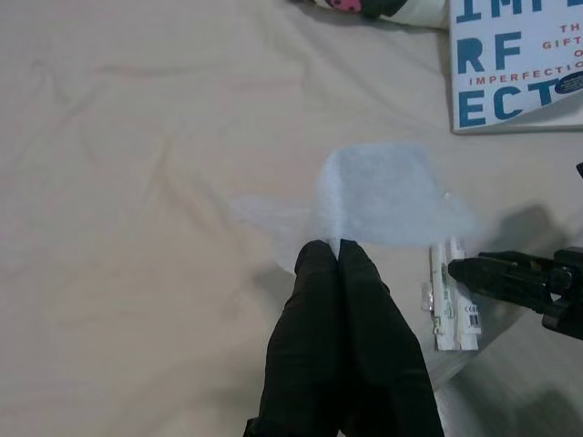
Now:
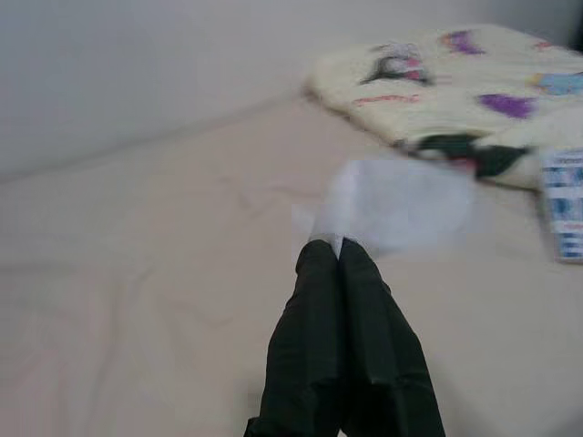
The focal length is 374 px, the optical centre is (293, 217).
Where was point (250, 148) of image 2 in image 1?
[81, 12]
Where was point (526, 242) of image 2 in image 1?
[419, 109]
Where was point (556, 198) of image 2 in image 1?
[464, 38]
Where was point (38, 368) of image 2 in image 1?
out of view
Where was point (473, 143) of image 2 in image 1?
out of view
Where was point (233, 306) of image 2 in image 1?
[22, 245]
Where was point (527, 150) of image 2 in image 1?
out of view
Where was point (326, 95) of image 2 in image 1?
out of view
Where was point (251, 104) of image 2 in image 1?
out of view
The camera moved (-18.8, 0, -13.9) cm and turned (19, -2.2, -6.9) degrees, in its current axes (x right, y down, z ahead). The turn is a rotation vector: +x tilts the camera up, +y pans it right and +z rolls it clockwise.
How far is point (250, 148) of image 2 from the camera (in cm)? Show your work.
Same point in image 1: (81, 12)
Lens distortion: small
Without the rotation = (81, 12) rotated by (-19, 2.2, 6.9) degrees = (139, 136)
Parallax in x = 139 - 250 = -111 px
Pixels from centre = 139 - 293 = -154 px
Depth = (focal length * move right - pixels from centre * move ahead) / parallax = (374 * (-18.8) - (-154) * (-13.9)) / (-111) = (-7031.2 - 2140.6) / (-111) = -9171.8 / (-111) = 82.6 cm
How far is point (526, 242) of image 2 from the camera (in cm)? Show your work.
Same point in image 1: (419, 109)
Lens distortion: small
Without the rotation = (419, 109) rotated by (-19, 2.2, 6.9) degrees = (435, 251)
Parallax in x = 435 - 526 = -91 px
Pixels from centre = 435 - 293 = 142 px
Depth = (focal length * move right - pixels from centre * move ahead) / parallax = (374 * (-18.8) - 142 * (-13.9)) / (-91) = (-7031.2 - (-1973.8)) / (-91) = -5057.4 / (-91) = 55.6 cm
